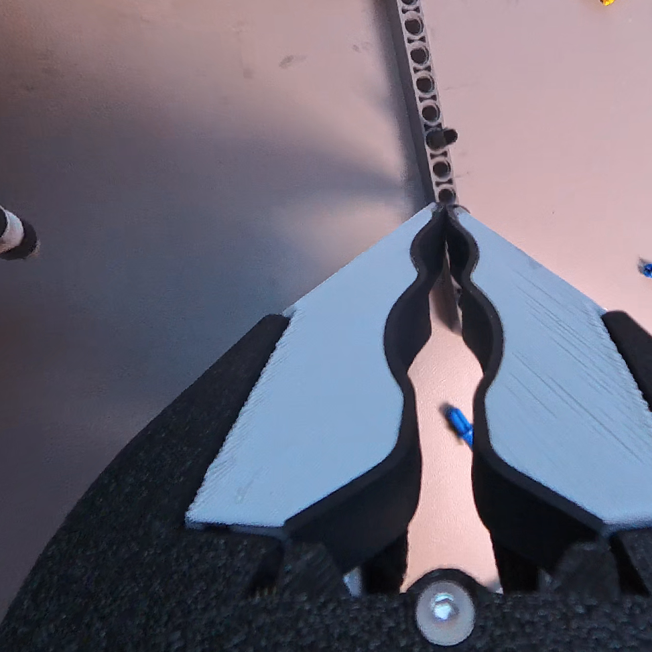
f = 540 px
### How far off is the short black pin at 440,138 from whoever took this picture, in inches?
Around 5.6in.

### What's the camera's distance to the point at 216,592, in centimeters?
Around 6.5cm.

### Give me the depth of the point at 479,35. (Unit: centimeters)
Around 15.3cm.

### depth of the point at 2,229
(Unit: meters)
Around 0.094m.

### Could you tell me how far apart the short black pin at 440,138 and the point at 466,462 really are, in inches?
Around 4.0in.

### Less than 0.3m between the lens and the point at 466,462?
Yes.

